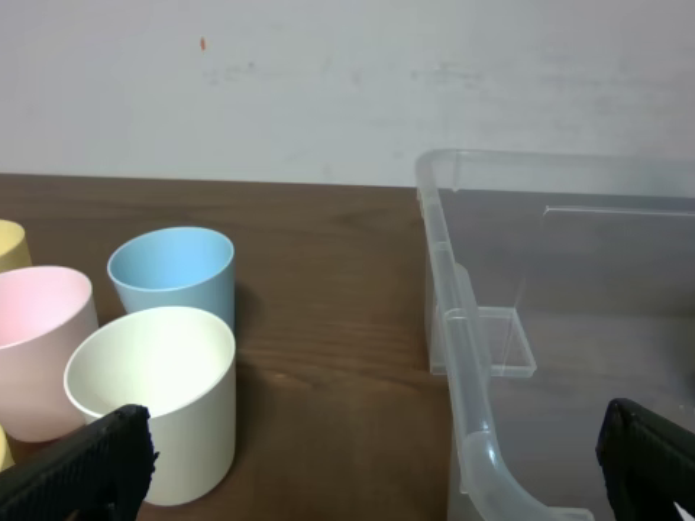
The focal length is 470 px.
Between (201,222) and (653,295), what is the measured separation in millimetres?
442

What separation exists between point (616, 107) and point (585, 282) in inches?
10.79

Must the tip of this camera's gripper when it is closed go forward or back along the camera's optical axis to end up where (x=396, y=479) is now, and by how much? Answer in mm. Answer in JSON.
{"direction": "forward", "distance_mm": 168}

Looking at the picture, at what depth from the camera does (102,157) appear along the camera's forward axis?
606 millimetres

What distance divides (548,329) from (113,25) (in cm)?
53.9

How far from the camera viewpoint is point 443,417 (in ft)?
0.984

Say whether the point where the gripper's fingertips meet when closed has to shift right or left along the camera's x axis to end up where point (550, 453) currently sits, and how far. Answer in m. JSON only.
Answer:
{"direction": "right", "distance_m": 0.119}

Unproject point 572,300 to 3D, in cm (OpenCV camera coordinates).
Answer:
(18.4, 3.3, 37.5)

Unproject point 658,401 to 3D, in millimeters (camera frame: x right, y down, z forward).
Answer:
(210, 95, 306)

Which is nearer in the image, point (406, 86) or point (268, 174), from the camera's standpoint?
point (406, 86)

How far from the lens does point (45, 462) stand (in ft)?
0.230

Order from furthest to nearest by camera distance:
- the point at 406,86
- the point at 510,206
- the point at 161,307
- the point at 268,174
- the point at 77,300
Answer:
the point at 268,174 → the point at 406,86 → the point at 510,206 → the point at 77,300 → the point at 161,307

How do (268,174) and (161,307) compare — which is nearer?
(161,307)

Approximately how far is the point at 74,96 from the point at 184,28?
0.543 feet

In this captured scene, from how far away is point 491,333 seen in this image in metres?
0.359

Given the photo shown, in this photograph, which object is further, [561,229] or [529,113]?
[529,113]

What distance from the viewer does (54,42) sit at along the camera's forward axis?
0.533 metres

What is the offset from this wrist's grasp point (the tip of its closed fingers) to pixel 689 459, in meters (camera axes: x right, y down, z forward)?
(0.048, -0.004, -0.028)

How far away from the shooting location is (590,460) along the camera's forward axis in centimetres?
27.0

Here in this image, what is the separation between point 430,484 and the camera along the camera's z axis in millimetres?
260

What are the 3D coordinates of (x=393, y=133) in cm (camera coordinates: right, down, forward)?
(5.5, -15.1, 55.8)

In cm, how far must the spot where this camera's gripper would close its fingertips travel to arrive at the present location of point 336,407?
22.1

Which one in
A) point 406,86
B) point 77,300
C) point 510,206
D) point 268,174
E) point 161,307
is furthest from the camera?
point 268,174

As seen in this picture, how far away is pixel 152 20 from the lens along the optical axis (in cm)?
51.2

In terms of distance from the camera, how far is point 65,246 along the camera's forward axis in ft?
1.564

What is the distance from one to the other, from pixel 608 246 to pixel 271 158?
1.300 ft

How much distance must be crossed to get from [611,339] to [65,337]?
373 mm
